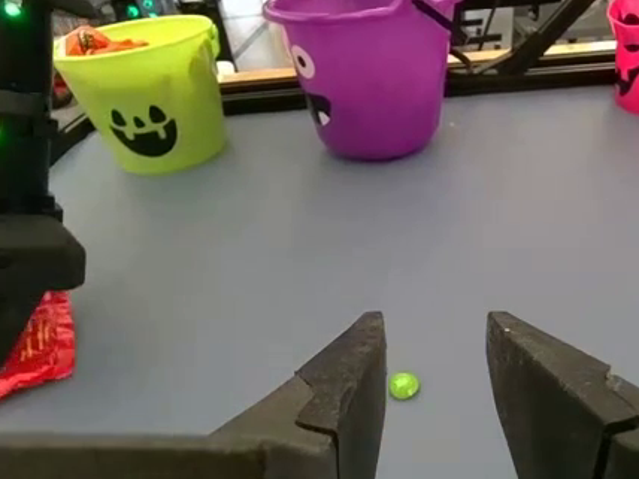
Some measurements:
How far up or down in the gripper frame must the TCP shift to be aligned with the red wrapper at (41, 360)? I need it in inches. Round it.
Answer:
Down by 3 inches
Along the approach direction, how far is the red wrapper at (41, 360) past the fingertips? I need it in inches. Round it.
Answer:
Around 5 inches
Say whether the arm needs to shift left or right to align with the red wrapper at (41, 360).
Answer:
Left
